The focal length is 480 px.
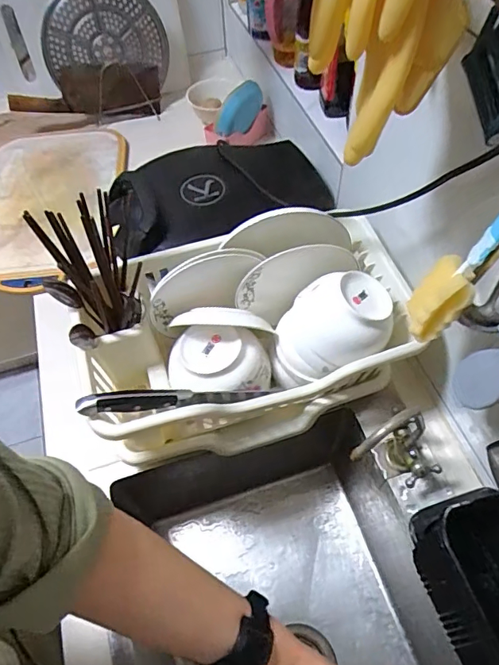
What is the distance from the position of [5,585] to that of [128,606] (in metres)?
0.09

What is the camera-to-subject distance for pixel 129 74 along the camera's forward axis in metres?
1.16

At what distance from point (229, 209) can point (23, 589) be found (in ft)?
2.25

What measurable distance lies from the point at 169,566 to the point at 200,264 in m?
0.35

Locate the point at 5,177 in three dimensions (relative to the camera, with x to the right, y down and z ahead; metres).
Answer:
(-0.515, -0.329, 1.013)

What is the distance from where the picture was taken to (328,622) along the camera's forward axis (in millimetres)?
709

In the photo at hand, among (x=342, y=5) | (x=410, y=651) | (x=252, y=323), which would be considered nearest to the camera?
(x=342, y=5)

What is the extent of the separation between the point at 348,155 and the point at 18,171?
0.87 metres

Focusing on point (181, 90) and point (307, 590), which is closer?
point (307, 590)

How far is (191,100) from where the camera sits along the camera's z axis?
1.09 metres

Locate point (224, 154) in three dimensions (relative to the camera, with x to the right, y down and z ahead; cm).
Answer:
(-4.6, -32.5, 87.3)

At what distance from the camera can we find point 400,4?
12.15 inches

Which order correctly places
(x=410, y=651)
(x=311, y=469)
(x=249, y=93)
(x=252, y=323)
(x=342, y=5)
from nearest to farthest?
(x=342, y=5) < (x=252, y=323) < (x=410, y=651) < (x=311, y=469) < (x=249, y=93)

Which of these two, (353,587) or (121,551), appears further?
(353,587)

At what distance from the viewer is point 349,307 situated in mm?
556

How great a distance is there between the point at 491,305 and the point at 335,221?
246 millimetres

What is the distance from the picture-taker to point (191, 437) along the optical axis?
2.084 ft

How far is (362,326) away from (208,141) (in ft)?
2.11

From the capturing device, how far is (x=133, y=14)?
3.590 feet

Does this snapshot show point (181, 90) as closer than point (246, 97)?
No

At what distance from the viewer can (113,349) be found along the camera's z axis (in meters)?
0.63

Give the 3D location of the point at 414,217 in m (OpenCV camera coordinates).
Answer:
(0.209, -0.145, 0.606)

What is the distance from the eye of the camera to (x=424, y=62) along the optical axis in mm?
351
